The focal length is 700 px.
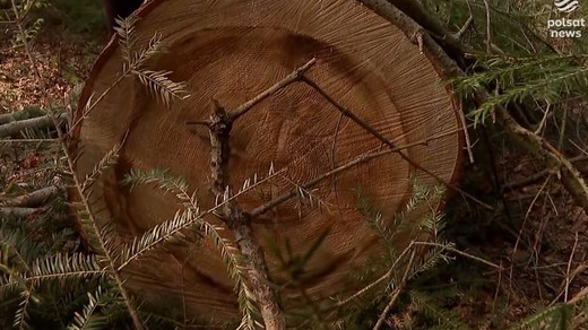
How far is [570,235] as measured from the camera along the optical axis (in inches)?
125

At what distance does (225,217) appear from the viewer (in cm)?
210

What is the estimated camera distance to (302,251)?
2.53 metres

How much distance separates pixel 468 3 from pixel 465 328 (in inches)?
69.2

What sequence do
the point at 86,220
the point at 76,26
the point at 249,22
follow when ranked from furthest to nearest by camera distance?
the point at 76,26, the point at 249,22, the point at 86,220

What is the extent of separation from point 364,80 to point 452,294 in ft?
2.75

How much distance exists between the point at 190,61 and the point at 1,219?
87cm

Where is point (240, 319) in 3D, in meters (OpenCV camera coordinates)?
(-0.18, 0.52, 2.36)

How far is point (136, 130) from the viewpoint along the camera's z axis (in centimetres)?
244

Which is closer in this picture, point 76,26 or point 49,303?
point 49,303

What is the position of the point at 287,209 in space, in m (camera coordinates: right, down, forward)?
(-0.02, 0.16, 2.51)

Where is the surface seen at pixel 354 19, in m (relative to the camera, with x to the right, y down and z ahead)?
(0.20, -0.47, 2.27)

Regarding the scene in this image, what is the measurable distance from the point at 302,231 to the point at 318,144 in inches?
12.9

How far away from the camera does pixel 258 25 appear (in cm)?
230

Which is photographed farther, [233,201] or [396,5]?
[396,5]

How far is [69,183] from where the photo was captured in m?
2.41

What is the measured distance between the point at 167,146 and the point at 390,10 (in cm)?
90

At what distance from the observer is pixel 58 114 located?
349 centimetres

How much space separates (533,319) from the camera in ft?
5.24

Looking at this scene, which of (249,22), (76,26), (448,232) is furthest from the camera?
(76,26)

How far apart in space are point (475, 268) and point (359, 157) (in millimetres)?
817

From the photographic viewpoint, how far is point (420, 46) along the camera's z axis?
228cm

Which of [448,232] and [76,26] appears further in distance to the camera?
[76,26]
